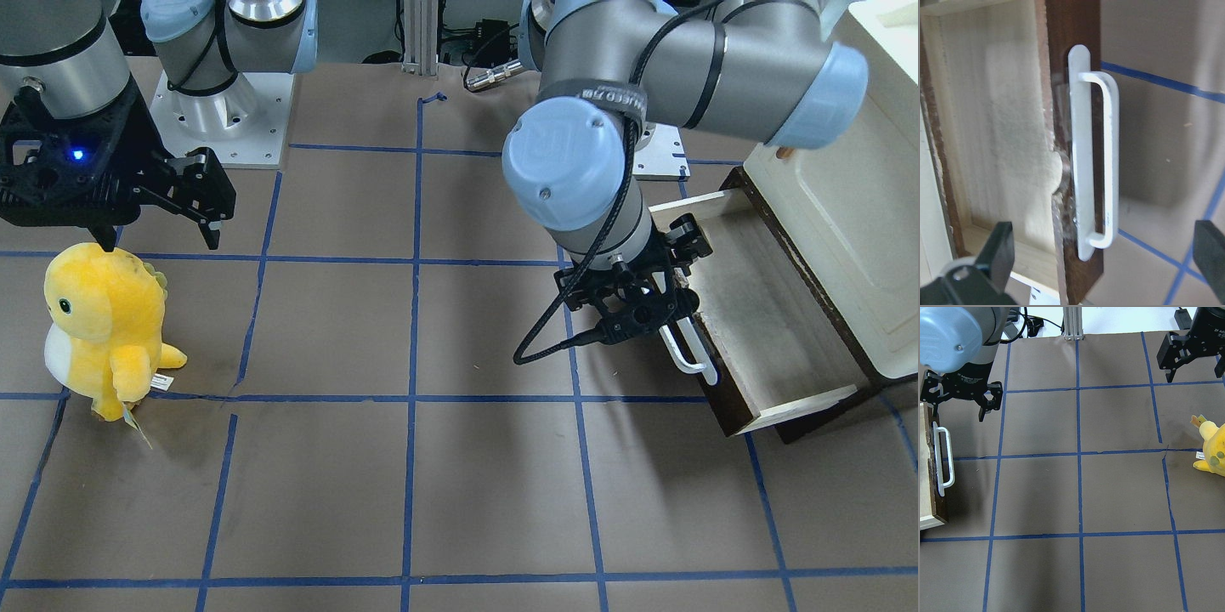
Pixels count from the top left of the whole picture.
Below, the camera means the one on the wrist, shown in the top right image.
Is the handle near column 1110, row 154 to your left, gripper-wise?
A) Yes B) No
B) No
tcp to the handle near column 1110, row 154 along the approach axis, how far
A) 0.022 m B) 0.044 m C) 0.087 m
C) 0.087 m
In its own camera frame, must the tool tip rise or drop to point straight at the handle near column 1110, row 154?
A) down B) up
B) up
